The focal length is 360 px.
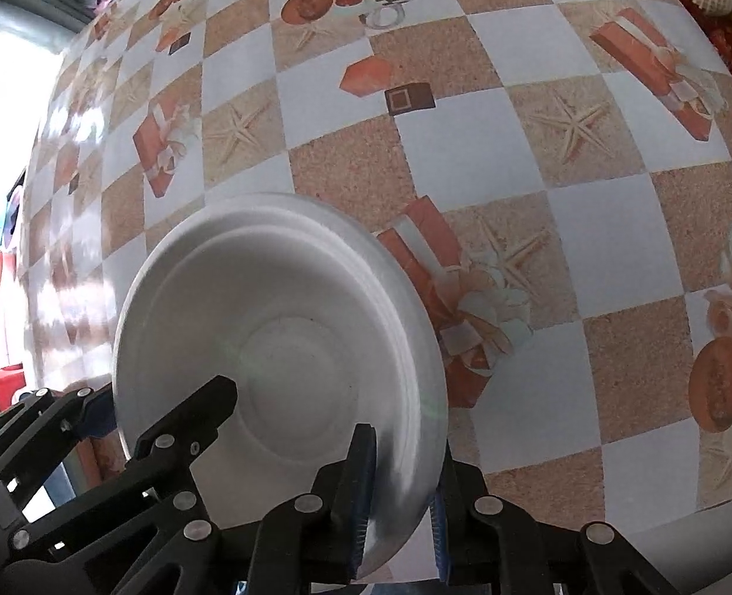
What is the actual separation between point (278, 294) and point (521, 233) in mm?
142

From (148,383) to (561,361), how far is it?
232mm

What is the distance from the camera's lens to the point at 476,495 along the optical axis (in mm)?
78

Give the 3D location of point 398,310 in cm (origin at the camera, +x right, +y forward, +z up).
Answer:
(0.9, 10.4, -0.4)

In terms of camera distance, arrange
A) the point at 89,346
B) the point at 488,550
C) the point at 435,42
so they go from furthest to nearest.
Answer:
the point at 89,346
the point at 435,42
the point at 488,550

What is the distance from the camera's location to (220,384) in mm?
159

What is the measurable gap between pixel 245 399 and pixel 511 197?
19.2 centimetres

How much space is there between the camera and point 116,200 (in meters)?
0.305

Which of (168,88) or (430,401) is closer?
(430,401)

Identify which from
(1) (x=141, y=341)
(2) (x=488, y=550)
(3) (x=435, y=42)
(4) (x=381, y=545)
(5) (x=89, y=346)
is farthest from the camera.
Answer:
(5) (x=89, y=346)

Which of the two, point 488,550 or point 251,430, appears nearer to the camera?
point 488,550

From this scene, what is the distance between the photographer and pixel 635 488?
16.9 cm

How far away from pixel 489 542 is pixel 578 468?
0.171m

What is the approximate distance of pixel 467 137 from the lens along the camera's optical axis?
0.213 m

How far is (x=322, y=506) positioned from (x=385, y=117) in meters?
0.232

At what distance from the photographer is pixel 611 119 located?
0.185 m

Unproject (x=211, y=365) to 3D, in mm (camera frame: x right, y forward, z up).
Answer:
(-83, 180, -34)

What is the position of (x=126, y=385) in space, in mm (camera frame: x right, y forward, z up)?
(-122, 151, -40)

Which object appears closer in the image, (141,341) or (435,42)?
(141,341)

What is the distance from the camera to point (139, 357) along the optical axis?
0.159m

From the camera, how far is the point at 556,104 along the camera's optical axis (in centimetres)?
19.6

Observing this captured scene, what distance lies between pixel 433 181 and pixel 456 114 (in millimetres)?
52

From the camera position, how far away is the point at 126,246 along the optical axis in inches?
11.57
